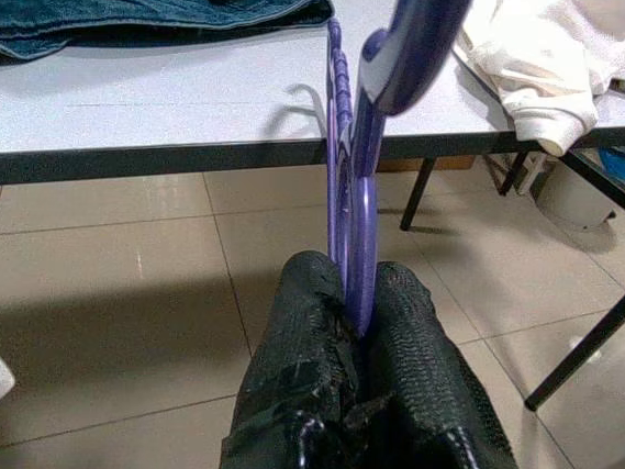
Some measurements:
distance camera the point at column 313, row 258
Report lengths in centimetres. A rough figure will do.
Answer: 8 cm
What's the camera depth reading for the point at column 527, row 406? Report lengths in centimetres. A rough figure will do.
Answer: 94 cm
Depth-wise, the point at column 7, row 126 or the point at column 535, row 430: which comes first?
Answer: The point at column 7, row 126
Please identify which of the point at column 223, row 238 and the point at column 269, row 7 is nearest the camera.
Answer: The point at column 269, row 7
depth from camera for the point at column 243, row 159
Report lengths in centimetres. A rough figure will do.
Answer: 22 cm
